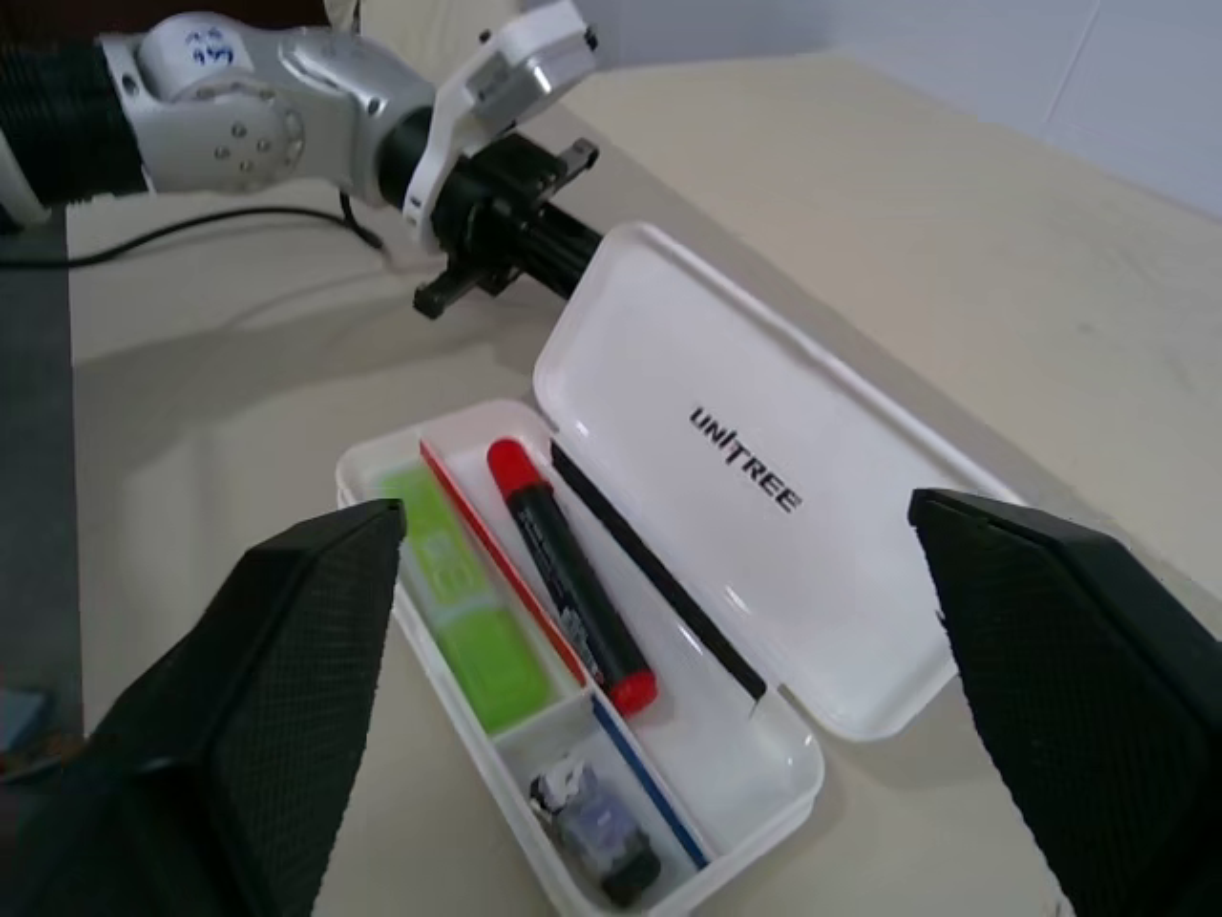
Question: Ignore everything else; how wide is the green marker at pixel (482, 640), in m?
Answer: Approximately 0.026 meters.

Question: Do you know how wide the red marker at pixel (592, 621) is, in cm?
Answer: Approximately 1.6 centimeters.

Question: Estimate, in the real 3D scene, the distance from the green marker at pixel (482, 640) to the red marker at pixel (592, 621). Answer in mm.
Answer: Approximately 37 millimeters.

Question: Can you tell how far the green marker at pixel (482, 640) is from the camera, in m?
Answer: Approximately 0.249 meters.

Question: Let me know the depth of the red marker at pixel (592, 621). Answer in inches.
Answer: Approximately 10.0 inches.

